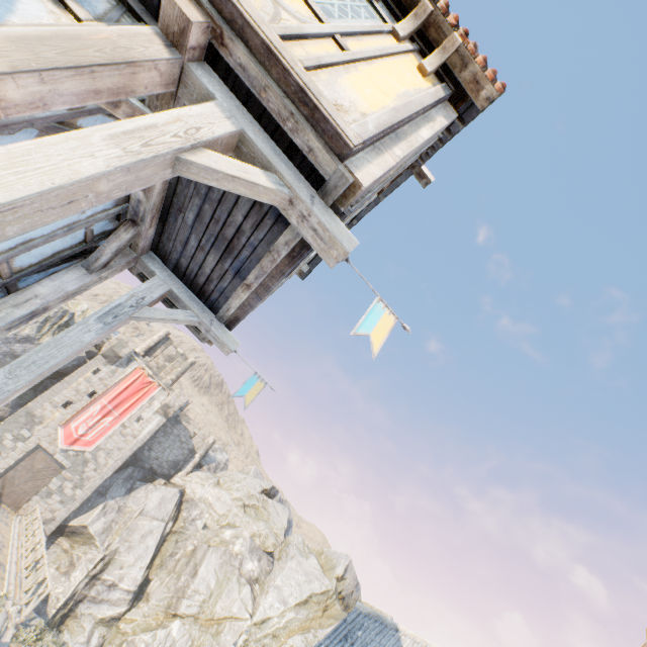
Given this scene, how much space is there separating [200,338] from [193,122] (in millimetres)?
3763

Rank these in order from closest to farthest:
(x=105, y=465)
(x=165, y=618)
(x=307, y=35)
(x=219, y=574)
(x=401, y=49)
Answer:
(x=307, y=35) < (x=401, y=49) < (x=165, y=618) < (x=219, y=574) < (x=105, y=465)

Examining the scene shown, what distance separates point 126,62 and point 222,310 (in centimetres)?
286

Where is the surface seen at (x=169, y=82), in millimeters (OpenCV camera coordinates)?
(-1129, -1766, 2369)

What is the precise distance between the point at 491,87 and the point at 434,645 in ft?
38.8

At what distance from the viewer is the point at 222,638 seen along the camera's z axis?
23.2 m

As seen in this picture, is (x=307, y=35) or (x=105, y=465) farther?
(x=105, y=465)

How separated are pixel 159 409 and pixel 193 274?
33.5 m

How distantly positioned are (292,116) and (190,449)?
40.8 meters

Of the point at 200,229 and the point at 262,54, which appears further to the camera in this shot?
the point at 200,229

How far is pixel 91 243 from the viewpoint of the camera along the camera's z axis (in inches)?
157

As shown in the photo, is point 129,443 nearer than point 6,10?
No

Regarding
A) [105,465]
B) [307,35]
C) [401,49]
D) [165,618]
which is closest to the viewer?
[307,35]

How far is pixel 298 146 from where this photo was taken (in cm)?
244

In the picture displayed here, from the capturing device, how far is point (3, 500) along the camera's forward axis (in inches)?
972

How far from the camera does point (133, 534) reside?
2862cm

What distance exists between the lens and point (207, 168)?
7.05 ft

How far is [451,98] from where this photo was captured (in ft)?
14.0

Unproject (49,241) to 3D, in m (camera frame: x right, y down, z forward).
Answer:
(-2.86, -0.86, 3.37)

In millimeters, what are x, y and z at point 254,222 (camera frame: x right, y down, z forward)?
(-688, -1000, 3215)

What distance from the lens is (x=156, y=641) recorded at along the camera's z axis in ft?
74.0

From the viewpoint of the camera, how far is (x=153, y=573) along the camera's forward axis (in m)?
27.6

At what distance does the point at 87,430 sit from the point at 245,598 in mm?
19411
